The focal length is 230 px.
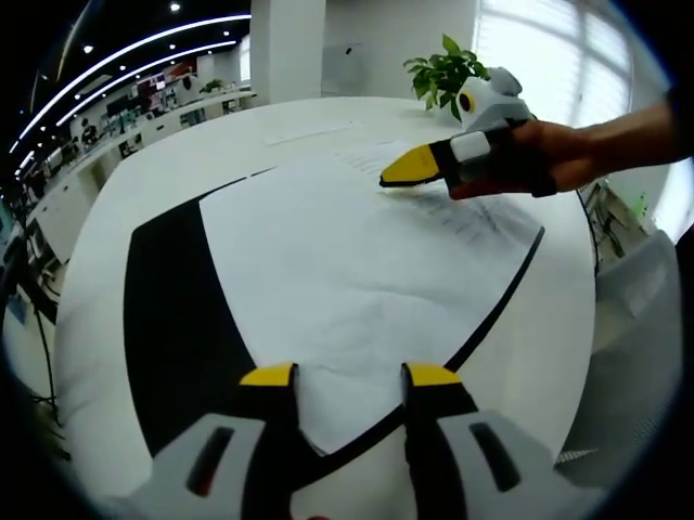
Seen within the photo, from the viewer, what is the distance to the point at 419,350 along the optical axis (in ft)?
0.429

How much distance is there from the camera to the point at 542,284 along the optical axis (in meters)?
0.179

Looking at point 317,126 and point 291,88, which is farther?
point 291,88

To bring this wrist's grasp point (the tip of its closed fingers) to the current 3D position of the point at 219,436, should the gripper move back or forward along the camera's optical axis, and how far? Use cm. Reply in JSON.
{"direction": "back", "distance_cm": 6.9}

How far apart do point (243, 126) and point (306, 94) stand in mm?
2528

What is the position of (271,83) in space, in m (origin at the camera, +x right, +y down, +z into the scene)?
(-0.892, -2.023, 1.925)

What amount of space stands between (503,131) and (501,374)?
0.200 metres

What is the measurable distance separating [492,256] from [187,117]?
190.96 inches

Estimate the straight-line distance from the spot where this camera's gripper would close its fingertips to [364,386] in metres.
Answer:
0.014

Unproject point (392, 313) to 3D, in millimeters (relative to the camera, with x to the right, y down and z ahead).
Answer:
(28, 36, 148)

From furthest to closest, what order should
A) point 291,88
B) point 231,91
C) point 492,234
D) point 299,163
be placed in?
point 231,91 → point 291,88 → point 299,163 → point 492,234

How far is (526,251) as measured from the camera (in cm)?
19.6

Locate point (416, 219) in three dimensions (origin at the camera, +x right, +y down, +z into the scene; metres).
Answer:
(0.067, -0.041, 0.219)

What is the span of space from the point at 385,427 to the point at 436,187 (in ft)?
0.872

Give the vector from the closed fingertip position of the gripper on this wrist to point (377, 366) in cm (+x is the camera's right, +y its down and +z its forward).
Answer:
(1.3, 0.4, 0.9)

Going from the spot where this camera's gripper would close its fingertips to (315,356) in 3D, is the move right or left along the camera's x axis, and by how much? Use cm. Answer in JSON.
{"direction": "left", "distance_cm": 2.4}

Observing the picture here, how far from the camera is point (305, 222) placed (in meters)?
0.211

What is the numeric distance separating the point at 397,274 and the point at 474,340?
3.06 inches

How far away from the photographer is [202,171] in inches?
12.16

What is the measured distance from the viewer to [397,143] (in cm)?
38.9

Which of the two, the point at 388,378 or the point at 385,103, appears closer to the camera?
the point at 388,378

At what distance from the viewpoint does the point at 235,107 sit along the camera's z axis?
12.091ft

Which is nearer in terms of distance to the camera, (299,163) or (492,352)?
(492,352)

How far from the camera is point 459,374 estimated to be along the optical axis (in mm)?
124

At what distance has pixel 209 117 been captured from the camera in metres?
3.269

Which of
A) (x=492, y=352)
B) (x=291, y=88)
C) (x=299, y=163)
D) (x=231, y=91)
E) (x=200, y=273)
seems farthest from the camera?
(x=231, y=91)

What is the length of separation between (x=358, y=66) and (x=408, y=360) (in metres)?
3.377
